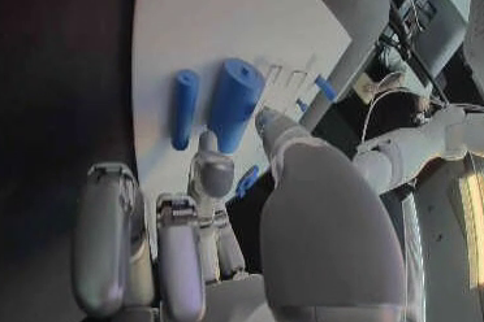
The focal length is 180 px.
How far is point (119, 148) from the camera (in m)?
0.102
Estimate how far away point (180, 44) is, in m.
0.085
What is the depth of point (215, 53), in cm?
10.8
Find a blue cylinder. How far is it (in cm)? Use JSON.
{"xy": [233, 101], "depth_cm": 11.7}
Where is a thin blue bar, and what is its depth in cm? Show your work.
Location: (186, 107)
Opposite edges: (178, 150), (188, 70)
Size in the image = √((188 - 178)² + (150 - 70)²) = 81 px
Physical size ≈ 4.8 cm
Depth = focal length × physical size / size in the image = 180 × 4.8 / 81 = 10.7 cm
